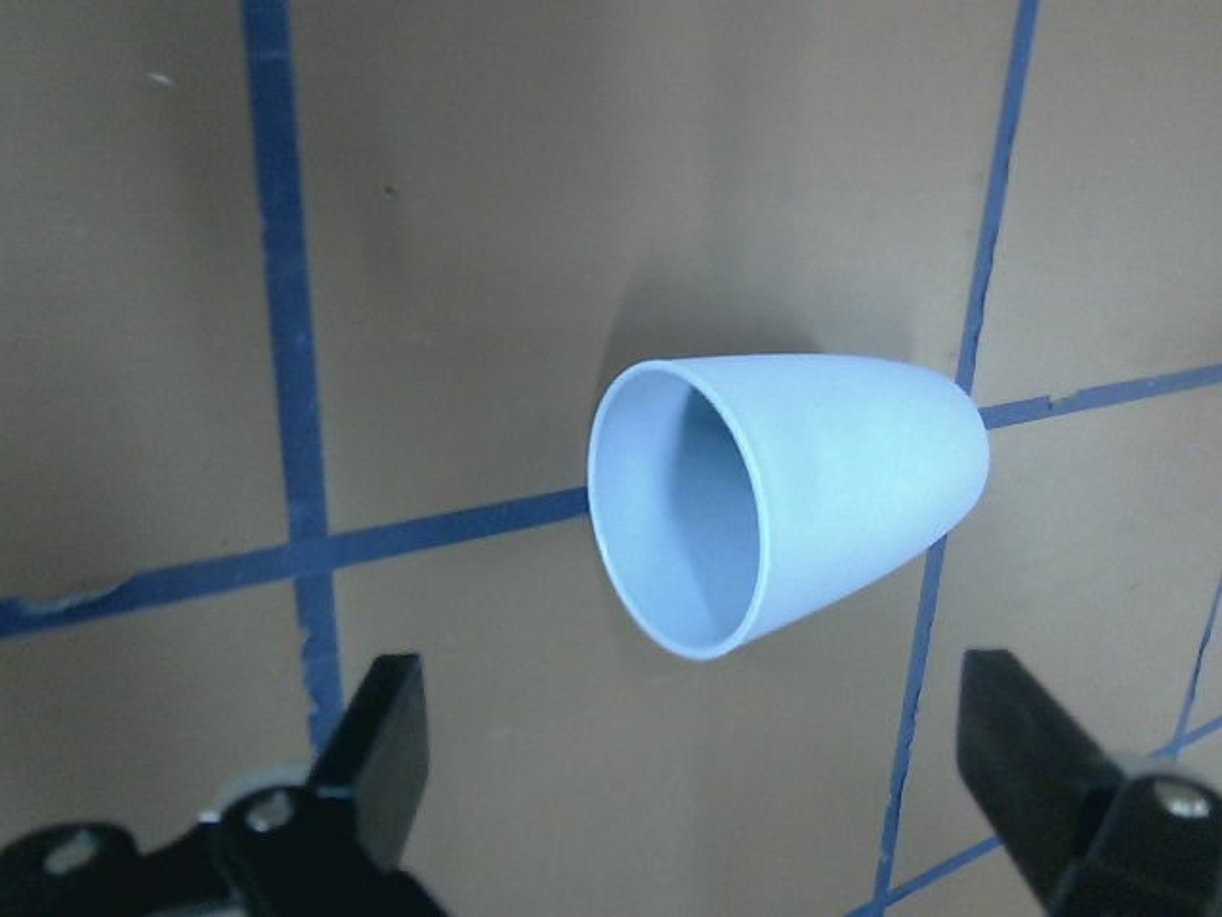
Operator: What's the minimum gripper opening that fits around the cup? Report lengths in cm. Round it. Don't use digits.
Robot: seven centimetres
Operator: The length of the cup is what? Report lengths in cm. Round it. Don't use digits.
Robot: eleven centimetres
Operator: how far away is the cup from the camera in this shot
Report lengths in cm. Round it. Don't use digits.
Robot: twenty-one centimetres
